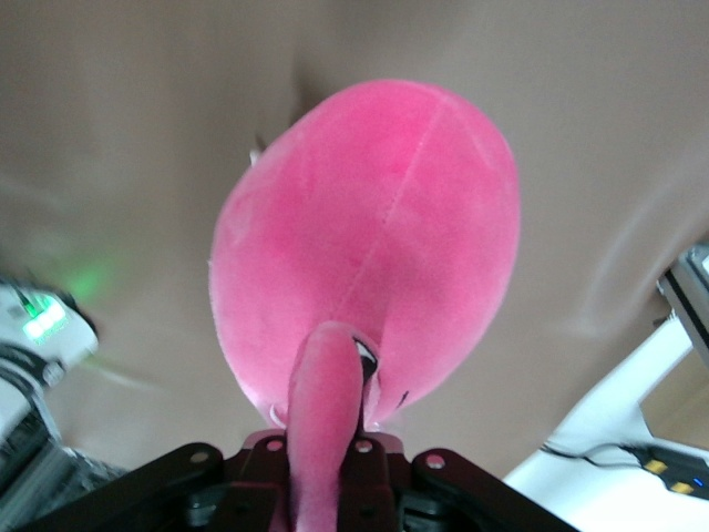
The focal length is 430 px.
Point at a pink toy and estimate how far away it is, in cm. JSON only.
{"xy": [370, 229], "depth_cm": 18.2}
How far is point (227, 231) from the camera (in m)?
0.210
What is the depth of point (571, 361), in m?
0.686
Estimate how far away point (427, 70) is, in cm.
44.4
